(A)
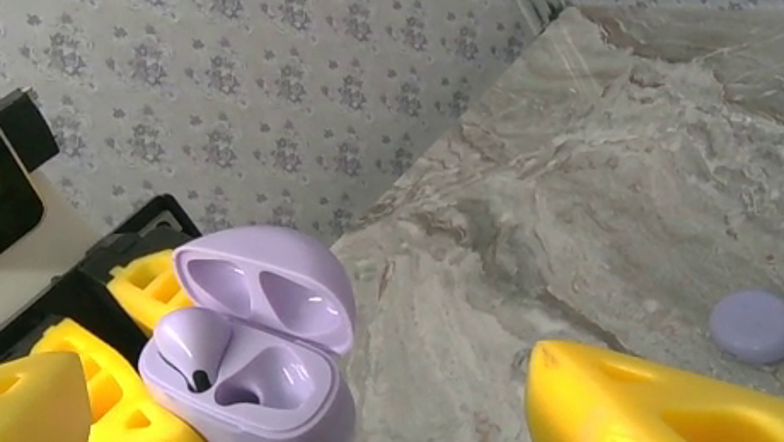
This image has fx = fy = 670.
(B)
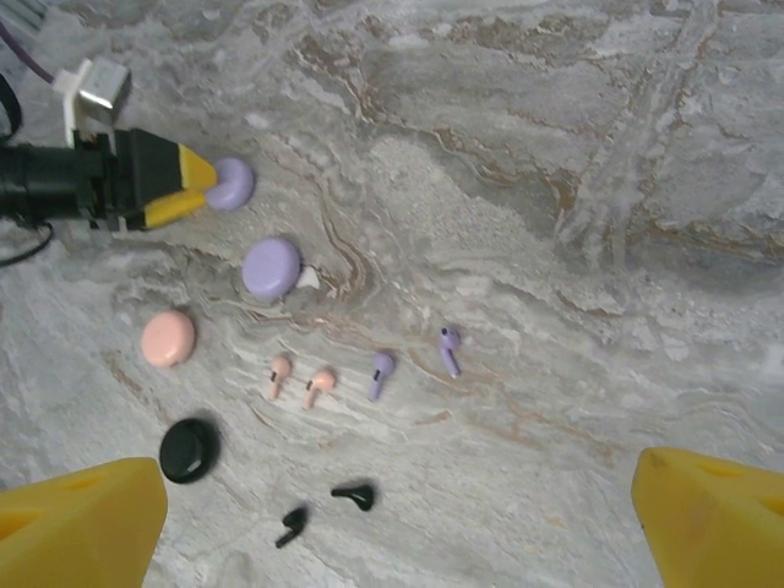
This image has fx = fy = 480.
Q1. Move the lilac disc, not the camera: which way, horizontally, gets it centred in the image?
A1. right

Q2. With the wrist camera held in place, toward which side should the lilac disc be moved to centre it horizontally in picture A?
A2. left

